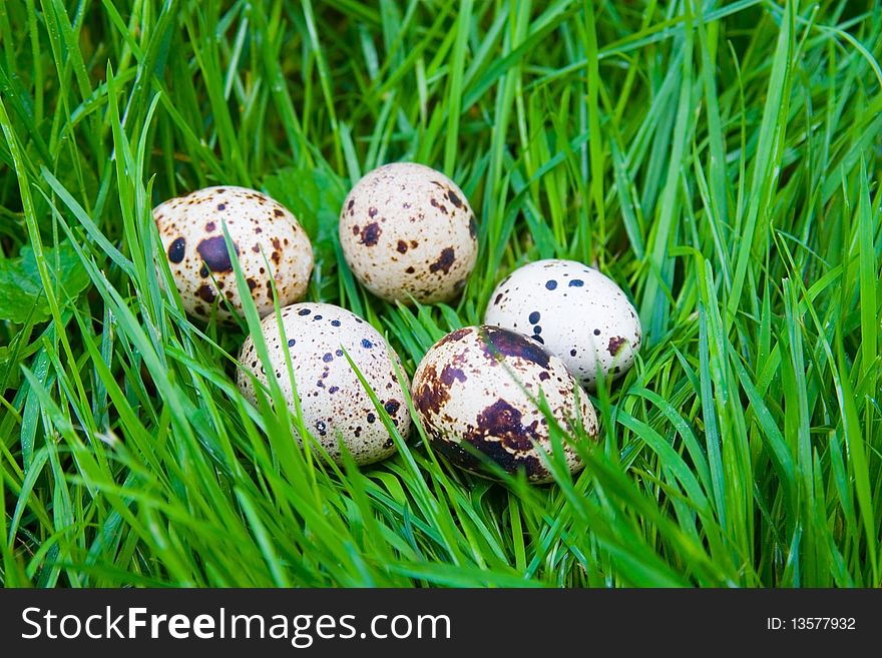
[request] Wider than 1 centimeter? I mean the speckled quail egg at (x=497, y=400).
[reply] Yes.
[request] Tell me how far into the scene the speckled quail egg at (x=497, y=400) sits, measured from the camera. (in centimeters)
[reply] 18.4 centimeters.
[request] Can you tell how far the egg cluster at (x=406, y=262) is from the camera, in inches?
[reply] 8.2 inches.
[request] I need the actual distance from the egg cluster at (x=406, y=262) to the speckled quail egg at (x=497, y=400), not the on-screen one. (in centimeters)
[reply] 3.8 centimeters.
